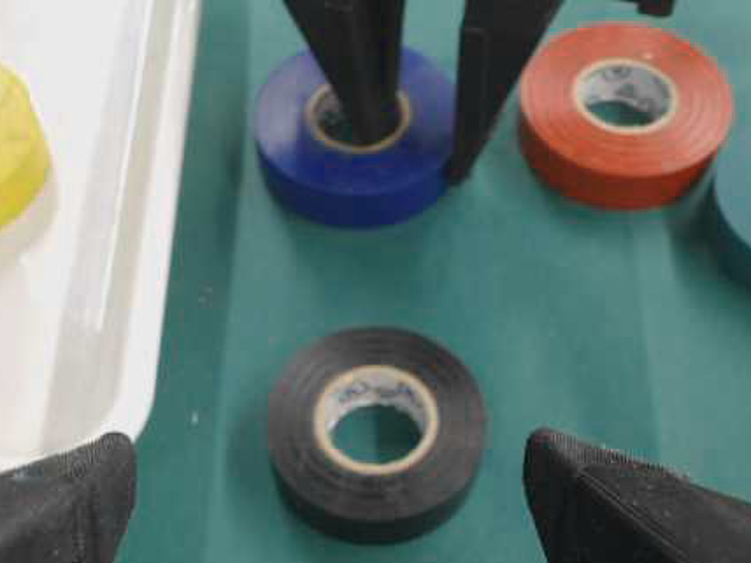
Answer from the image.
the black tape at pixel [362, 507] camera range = 12.6 inches
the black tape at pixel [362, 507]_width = 2.5 inches
